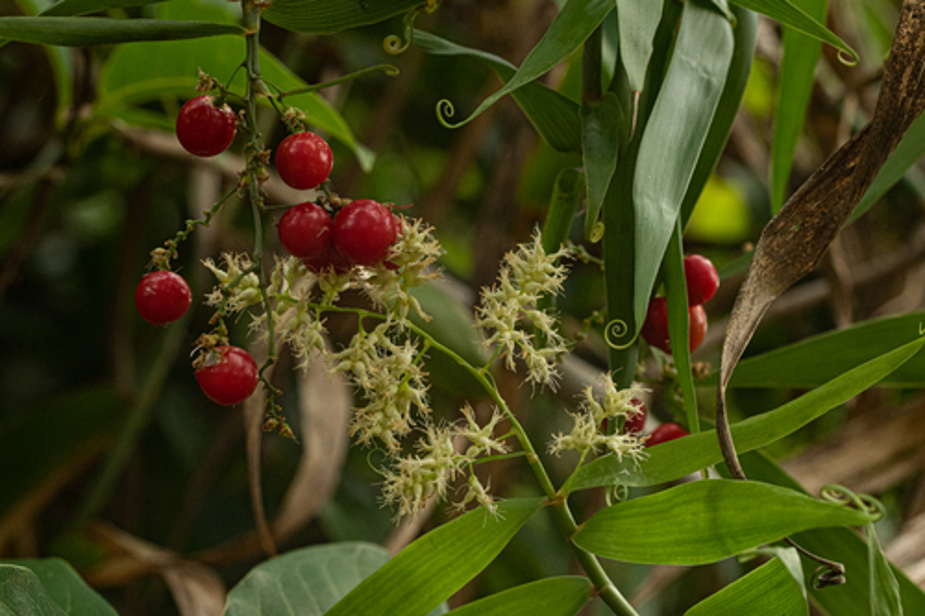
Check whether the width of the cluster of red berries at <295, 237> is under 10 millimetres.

No.

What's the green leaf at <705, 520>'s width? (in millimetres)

About 10 millimetres.

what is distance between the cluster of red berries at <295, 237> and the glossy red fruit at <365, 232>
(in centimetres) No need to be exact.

About 1 centimetre.

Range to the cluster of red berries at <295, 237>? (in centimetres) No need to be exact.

About 14 centimetres.

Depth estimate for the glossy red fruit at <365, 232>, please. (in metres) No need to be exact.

About 0.14 metres.

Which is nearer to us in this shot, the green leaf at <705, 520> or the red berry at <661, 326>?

The green leaf.

